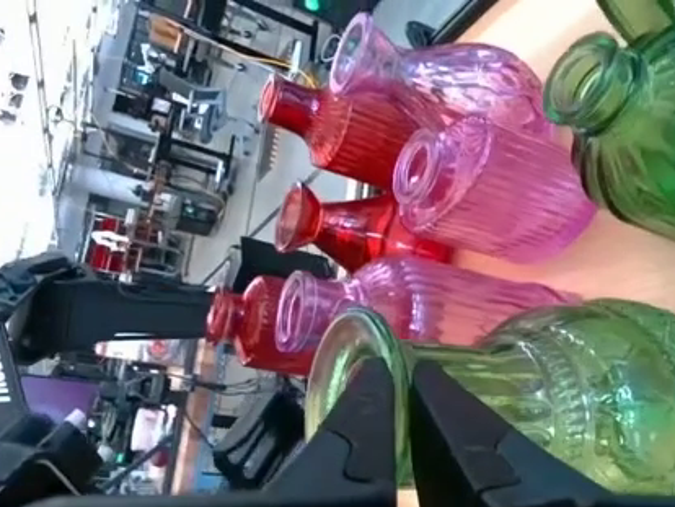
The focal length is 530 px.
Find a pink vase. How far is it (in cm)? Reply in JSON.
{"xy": [488, 193], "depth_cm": 22.4}
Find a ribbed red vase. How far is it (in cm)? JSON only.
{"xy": [354, 131], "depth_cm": 30.5}
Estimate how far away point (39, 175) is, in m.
4.245
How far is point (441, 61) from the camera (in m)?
0.248
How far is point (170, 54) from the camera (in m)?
4.327
